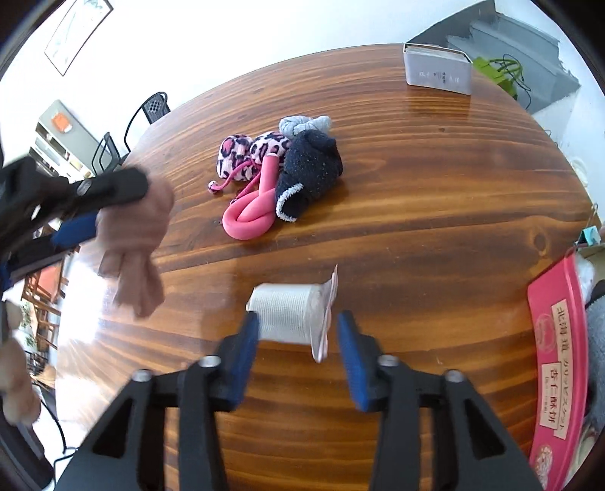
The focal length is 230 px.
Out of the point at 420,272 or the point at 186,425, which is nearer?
the point at 186,425

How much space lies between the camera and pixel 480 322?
116 millimetres

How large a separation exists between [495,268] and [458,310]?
0.047 meters

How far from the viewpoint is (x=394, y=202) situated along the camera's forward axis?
17.7cm

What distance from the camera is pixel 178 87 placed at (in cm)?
146.6

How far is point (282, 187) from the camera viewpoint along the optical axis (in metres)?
0.176

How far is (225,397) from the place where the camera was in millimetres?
64

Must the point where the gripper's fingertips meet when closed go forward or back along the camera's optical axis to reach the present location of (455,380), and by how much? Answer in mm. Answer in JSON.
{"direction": "back", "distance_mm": 69}

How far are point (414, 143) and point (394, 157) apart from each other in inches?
1.36

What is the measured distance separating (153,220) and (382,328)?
0.151 metres

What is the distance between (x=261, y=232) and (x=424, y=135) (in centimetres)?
20.1

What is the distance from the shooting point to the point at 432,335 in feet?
0.411

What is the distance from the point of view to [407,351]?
127 millimetres

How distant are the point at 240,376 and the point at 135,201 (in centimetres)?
9.7

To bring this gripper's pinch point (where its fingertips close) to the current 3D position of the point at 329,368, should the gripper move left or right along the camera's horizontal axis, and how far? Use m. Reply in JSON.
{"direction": "right", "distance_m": 0.020}

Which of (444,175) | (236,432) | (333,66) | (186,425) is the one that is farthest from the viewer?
(333,66)

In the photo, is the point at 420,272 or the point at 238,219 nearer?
the point at 420,272

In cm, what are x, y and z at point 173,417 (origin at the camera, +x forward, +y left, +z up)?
(14.8, 11.0, -14.2)

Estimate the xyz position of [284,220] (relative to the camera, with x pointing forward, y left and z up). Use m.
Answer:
(0.203, 0.011, 0.033)

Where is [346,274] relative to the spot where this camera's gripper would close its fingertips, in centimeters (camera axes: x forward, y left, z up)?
(3.4, -3.4, 2.4)

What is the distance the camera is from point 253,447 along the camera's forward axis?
0.125m

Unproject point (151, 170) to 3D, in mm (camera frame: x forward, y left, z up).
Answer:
(386, 303, 182)

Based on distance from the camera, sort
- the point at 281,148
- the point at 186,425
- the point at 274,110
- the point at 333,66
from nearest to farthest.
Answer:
the point at 186,425, the point at 281,148, the point at 274,110, the point at 333,66

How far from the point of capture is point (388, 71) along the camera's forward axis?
0.948ft

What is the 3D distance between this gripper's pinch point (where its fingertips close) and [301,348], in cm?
3.3

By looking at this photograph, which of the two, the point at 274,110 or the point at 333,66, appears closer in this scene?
the point at 274,110

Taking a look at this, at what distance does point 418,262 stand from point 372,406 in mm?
116
